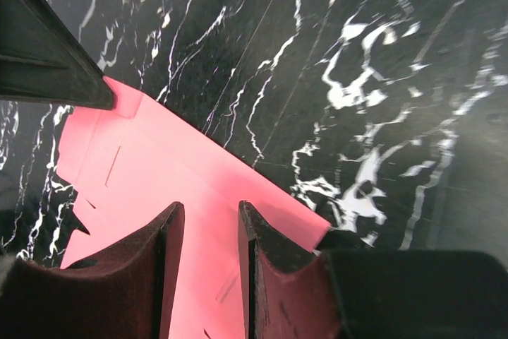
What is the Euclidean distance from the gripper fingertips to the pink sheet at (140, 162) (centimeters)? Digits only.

9.1

